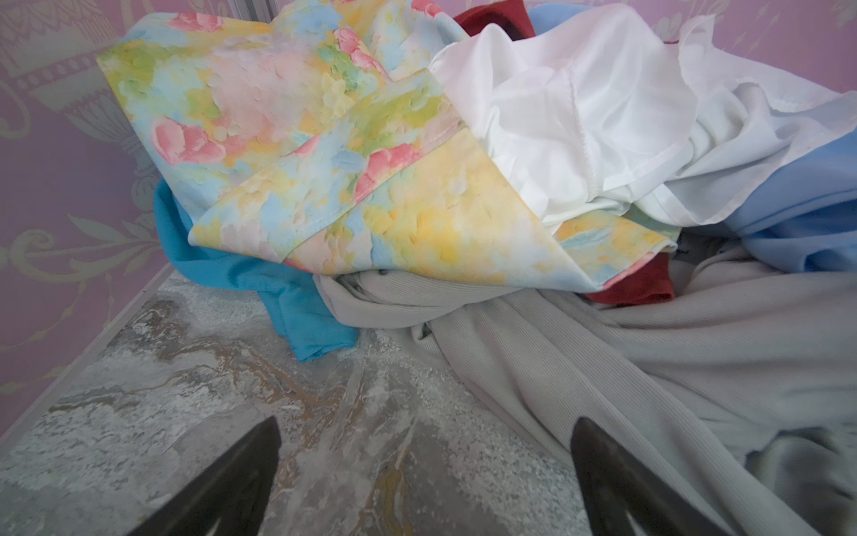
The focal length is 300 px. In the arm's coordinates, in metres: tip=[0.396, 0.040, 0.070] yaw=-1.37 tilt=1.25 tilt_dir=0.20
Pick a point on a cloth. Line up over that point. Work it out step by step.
Cloth: at (287, 293)
Going straight down, the gripper lands at: (423, 481)
Offset right in the image ≈ -0.084 m
Offset up in the image ≈ 0.090 m
Image right, in the arm's axes = (cos(yaw), sin(yaw)) = (cos(-1.37), sin(-1.37)) = (0.199, -0.980)
Image up, in the arm's axes = (-sin(yaw), cos(yaw)) = (0.980, 0.199)
Move = offset right × image right + offset up × image up = -0.084 × (0.199, -0.980) + 0.090 × (0.980, 0.199) = (0.071, 0.100) m
New position = tip + move = (0.396, 0.040) + (0.071, 0.100) = (0.467, 0.140) m
Distance to move = √(0.071² + 0.100²) = 0.123 m
Already lined up (within 0.02 m)? 0.123 ≥ 0.02, so no
